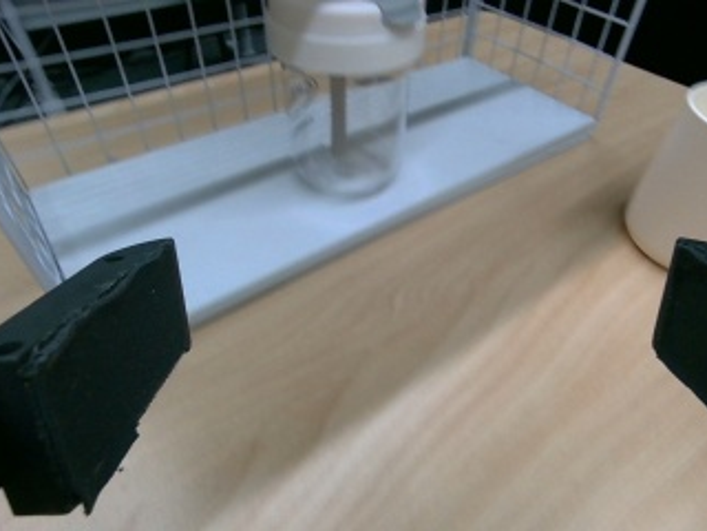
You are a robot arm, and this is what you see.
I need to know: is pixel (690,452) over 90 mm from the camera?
Yes.
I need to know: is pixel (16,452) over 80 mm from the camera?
No.
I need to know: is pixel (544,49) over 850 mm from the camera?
No.
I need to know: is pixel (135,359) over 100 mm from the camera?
No.
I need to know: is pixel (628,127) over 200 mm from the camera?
Yes.
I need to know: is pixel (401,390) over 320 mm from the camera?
No.
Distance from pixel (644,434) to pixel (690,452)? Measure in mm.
They're about 20 mm apart.
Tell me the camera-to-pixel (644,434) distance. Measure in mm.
209 mm or so.
